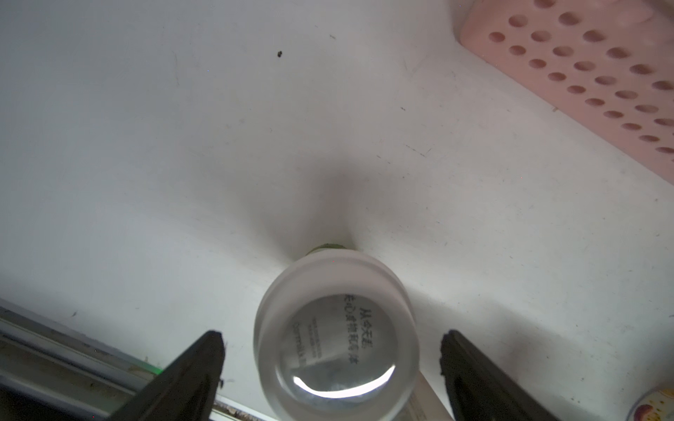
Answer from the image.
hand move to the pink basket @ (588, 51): 0.126 m to the right, 0.099 m up, 0.074 m forward
